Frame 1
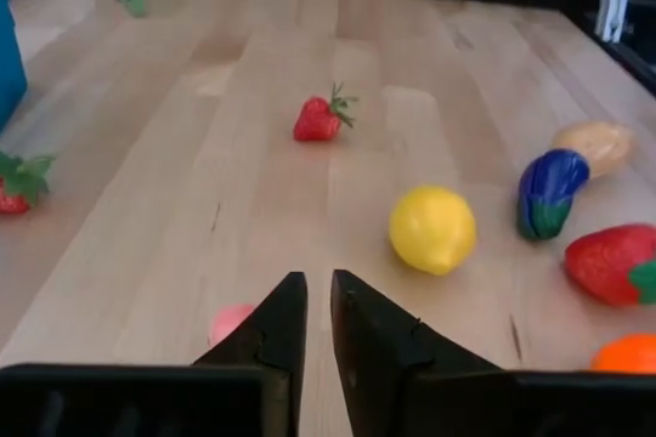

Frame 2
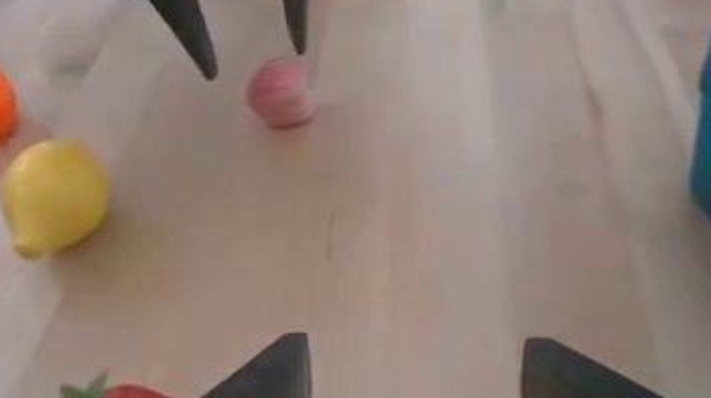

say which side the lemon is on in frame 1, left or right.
Right

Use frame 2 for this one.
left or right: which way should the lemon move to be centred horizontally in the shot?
Right

